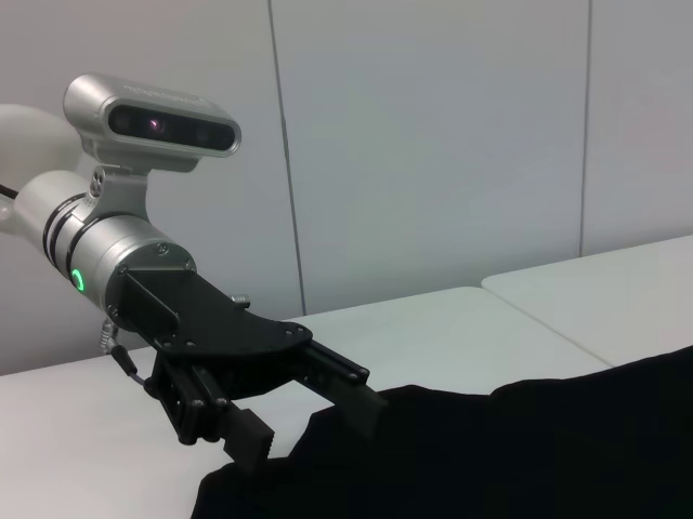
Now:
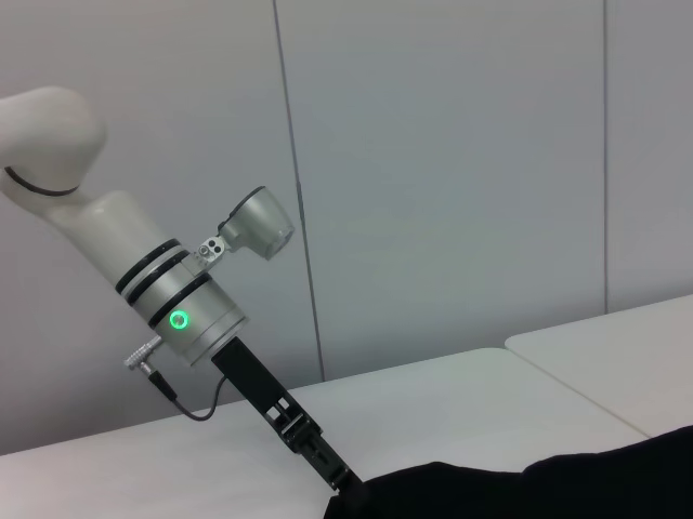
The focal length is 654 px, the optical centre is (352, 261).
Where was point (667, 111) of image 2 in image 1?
[648, 59]
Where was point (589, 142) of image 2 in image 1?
[571, 87]
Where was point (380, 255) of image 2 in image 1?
[363, 195]
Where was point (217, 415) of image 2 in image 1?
hidden
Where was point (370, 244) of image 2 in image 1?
[353, 184]
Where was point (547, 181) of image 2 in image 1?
[528, 125]
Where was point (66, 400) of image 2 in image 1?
[53, 329]
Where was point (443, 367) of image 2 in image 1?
[420, 304]
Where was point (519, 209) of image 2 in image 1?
[500, 152]
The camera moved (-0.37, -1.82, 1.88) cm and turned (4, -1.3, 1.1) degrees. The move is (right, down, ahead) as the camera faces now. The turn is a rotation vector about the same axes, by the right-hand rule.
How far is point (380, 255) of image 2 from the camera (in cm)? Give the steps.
Same point in image 1: (363, 195)
Lens distortion: small
With the camera's turn undone = (363, 195) rotated by (-4, 1.3, -1.1) degrees = (377, 241)
Parallax in y = 241 - 255 = -14 px
Pixels from centre = 241 - 261 = -20 px
Depth = (focal length × move down - pixels from centre × move ahead) / parallax = (654 × (-1.82) - (-20) × 1.88) / (-14) = (-1190.28 - (-37.6)) / (-14) = -1152.68 / (-14) = 82.3 cm
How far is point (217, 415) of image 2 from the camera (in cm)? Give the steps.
Same point in image 1: hidden, so can't triangulate
Depth by eye ≈ 70.3 cm
